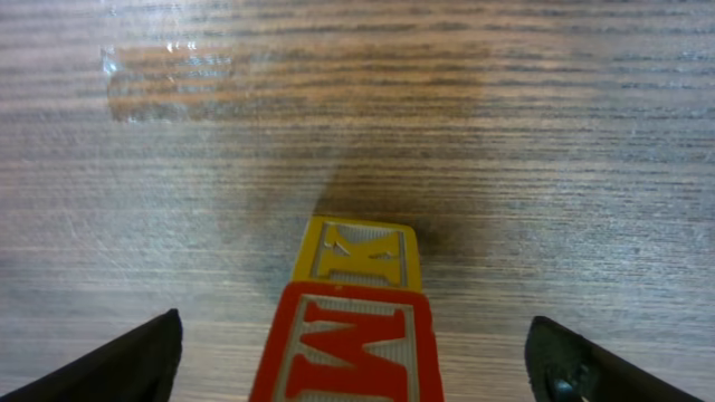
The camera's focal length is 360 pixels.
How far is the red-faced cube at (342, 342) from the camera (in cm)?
6.4
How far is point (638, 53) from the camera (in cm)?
7.7
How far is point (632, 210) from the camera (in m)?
0.10
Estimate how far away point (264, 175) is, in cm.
9.9
